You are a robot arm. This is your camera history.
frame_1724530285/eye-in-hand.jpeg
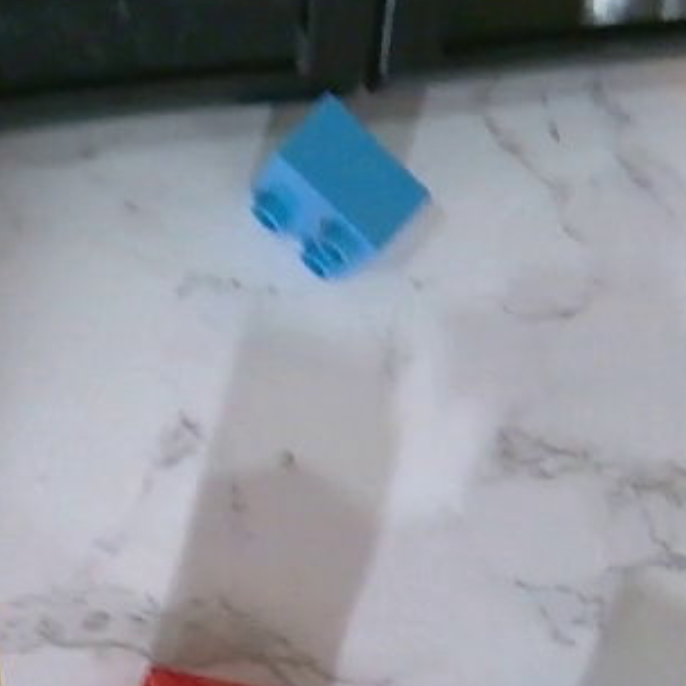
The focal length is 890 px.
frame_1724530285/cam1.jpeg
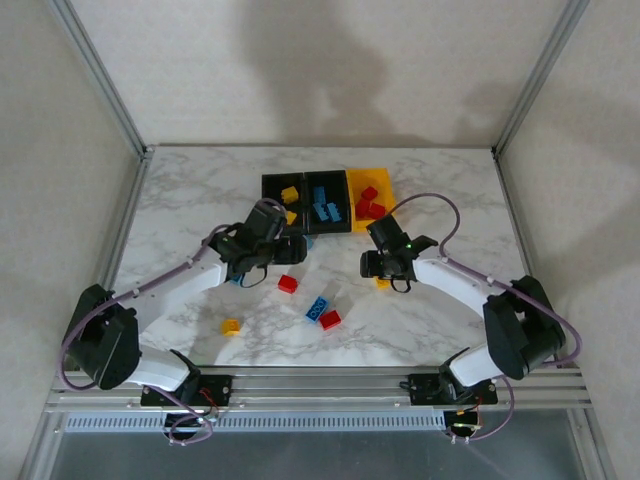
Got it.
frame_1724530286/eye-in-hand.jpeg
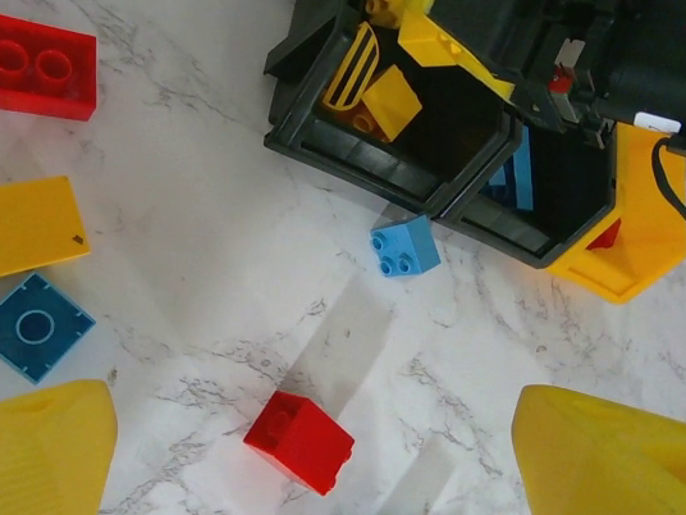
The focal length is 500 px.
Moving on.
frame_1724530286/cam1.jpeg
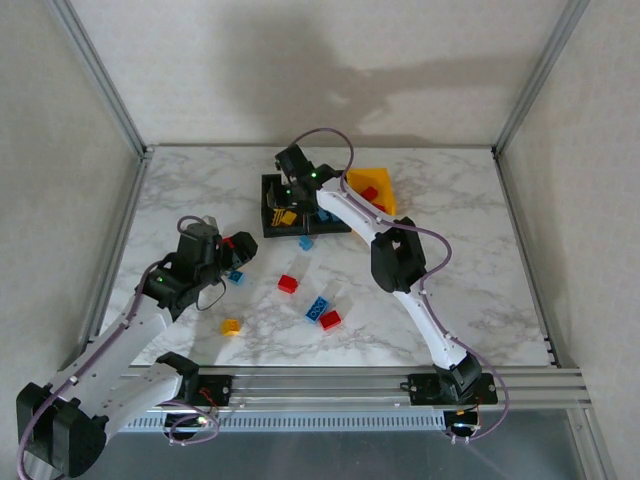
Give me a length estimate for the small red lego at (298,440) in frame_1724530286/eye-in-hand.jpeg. From one end to the other, the small red lego at (298,440) in frame_1724530286/eye-in-hand.jpeg is roughly 4.9 centimetres.
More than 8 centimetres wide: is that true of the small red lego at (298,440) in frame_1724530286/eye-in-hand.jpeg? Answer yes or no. No.
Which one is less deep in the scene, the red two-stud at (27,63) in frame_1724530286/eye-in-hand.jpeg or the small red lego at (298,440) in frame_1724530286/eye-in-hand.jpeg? The nearer to the camera, of the red two-stud at (27,63) in frame_1724530286/eye-in-hand.jpeg and the small red lego at (298,440) in frame_1724530286/eye-in-hand.jpeg, is the red two-stud.
